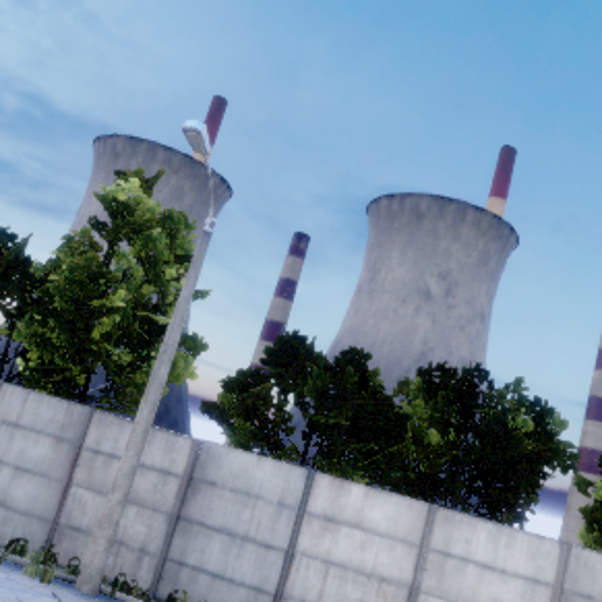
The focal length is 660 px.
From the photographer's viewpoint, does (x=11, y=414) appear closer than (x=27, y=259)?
Yes

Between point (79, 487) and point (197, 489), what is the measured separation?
9.73 feet

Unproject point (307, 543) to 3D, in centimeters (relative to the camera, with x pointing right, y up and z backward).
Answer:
(19, -557, -1520)

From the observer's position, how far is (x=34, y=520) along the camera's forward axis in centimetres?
1677

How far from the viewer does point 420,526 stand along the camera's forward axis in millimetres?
14749

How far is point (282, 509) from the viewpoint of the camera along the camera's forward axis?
1552 cm

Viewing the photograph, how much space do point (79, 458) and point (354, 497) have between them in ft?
22.6

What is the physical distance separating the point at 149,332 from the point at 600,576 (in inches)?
509

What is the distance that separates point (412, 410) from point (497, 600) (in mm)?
8549

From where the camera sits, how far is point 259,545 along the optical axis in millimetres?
15420

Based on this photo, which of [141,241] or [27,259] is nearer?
[141,241]

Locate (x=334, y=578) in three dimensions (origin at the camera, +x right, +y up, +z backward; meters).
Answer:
(0.79, -6.25, -14.86)

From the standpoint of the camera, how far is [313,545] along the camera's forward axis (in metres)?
15.2

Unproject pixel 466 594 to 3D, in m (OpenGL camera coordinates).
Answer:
(3.63, -6.41, -14.17)

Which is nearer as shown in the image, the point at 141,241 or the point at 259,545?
the point at 259,545

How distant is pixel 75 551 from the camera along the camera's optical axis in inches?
642

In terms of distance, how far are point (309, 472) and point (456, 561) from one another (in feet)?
12.6

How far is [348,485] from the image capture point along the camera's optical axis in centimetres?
1534

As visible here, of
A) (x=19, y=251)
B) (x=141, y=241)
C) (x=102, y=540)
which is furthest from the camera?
(x=19, y=251)

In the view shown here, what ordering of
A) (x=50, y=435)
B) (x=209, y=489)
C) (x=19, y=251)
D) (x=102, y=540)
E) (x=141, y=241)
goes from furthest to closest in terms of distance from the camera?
(x=19, y=251) > (x=141, y=241) > (x=50, y=435) > (x=209, y=489) > (x=102, y=540)

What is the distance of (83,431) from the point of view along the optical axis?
56.2 feet

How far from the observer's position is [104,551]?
1484cm

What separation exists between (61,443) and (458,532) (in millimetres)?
9983
